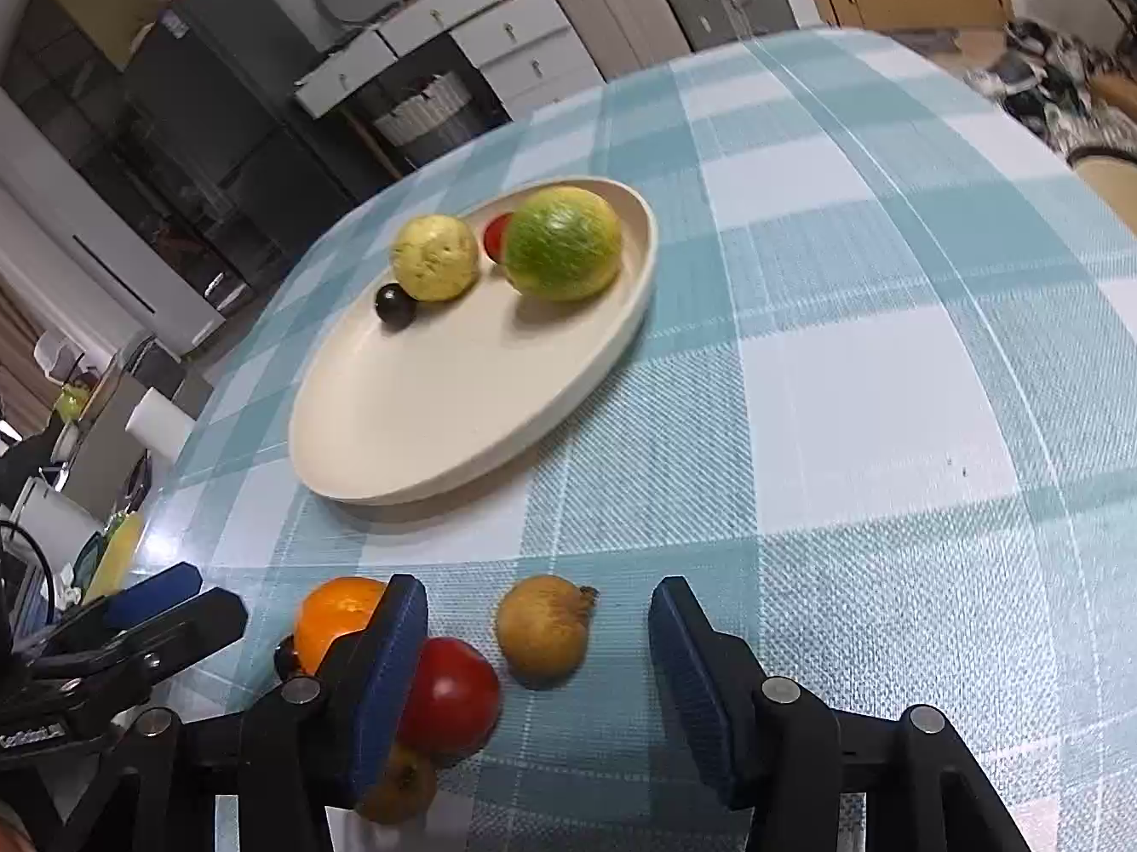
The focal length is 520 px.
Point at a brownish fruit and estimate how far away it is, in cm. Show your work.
Location: (542, 640)
Endpoints: (494, 623), (588, 639)
Span in pixels = √((588 − 494)² + (639 − 623)²) = 95 px
Real span ≈ 2.4 cm
Depth = focal length × real span / span in pixels = 520 × 2.4 / 95 = 13.1 cm
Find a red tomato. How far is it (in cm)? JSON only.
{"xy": [453, 695], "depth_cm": 12.0}
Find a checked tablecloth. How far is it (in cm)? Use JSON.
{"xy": [896, 402], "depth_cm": 12.4}
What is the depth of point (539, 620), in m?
0.12
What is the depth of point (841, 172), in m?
0.19
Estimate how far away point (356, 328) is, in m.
0.29
